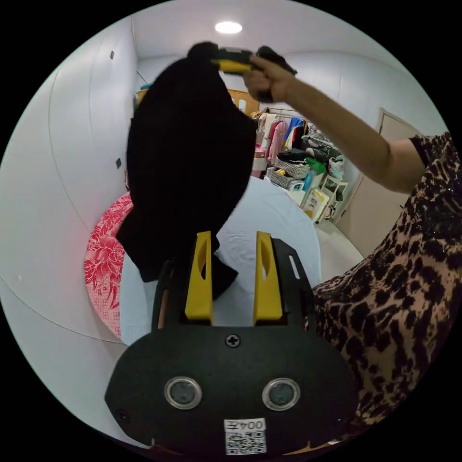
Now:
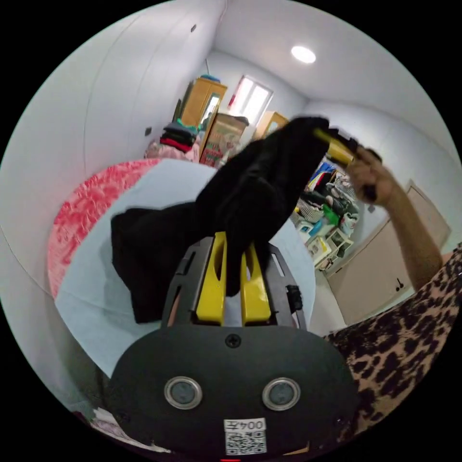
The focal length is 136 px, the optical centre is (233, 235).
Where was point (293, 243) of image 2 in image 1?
[286, 208]
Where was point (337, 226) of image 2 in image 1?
[327, 173]
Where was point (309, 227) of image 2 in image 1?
[300, 184]
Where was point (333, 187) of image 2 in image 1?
[309, 139]
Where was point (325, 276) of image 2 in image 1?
[333, 223]
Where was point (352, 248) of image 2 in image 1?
[349, 188]
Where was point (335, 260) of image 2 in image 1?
[336, 205]
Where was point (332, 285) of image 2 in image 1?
[342, 228]
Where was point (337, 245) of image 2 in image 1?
[333, 191]
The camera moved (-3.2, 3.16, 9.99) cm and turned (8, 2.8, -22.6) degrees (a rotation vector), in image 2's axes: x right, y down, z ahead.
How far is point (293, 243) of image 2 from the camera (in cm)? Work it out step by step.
Match in image 1: (286, 208)
Lens distortion: small
Corrected for the turn = (286, 208) rotated by (-8, -2.8, 22.6) degrees = (281, 248)
Shift in x = 281 - 293 = -12 px
Pixels from centre = 281 - 233 = 48 px
Depth = (focal length * move right - pixels from centre * move ahead) / shift = (136 * (-3.2) - 48 * 9.99) / (-12) = (-435.2 - 479.52) / (-12) = -914.72 / (-12) = 76.2 cm
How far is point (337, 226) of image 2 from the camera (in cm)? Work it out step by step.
Match in image 1: (327, 173)
Lens distortion: too large to triangulate
Depth by eye: about 171.5 cm
